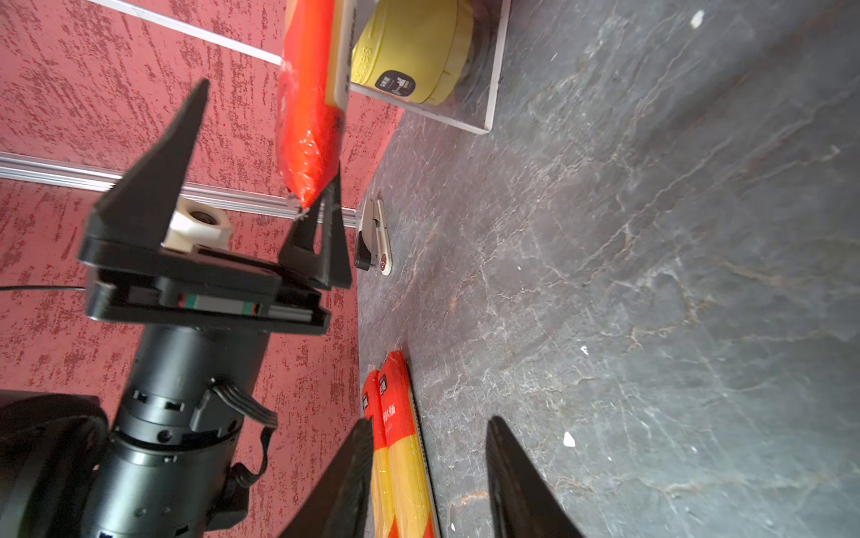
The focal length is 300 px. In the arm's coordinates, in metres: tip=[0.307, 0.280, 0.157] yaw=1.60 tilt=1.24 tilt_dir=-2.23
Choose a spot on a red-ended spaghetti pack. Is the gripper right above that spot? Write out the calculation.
Red-ended spaghetti pack: at (318, 21)
Spot straight below the gripper: (679, 389)
Gap right in the picture ≈ -0.033 m
Gap up in the picture ≈ 0.159 m
Picture right, in the arm's axes = (cos(yaw), sin(yaw)) = (cos(1.60), sin(1.60)) = (-0.029, 1.000)
Picture up, in the arm's axes = (-sin(yaw), cos(yaw)) = (-1.000, -0.029)
Move = gap right × picture right + gap up × picture up = -0.033 × (-0.029, 1.000) + 0.159 × (-1.000, -0.029) = (-0.158, -0.038) m
New position = tip + move = (0.307, 0.280) + (-0.158, -0.038) = (0.149, 0.242) m
Length of the move = √((-0.158)² + (-0.038)²) = 0.163 m
Lined up (within 0.02 m)? 0.163 ≥ 0.02, so no
